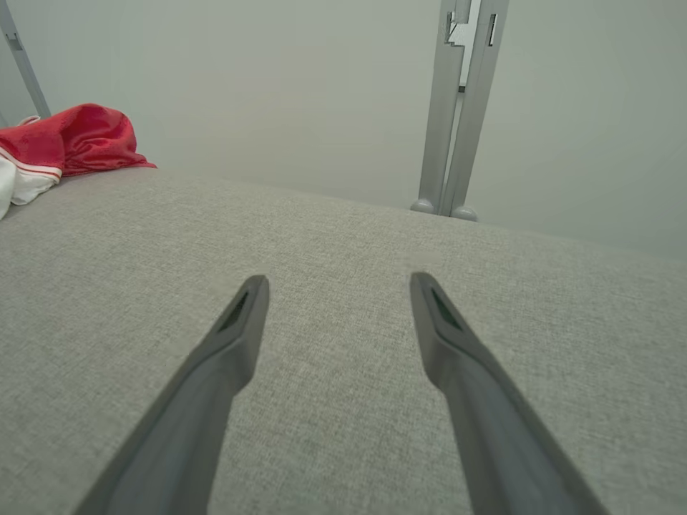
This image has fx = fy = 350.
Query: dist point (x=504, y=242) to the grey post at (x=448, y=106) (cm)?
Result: 32.4
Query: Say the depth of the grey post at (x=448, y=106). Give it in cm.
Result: 50.8
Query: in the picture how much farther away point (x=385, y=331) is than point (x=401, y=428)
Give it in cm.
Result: 4.1
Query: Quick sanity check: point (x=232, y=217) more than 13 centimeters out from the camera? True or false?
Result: True.
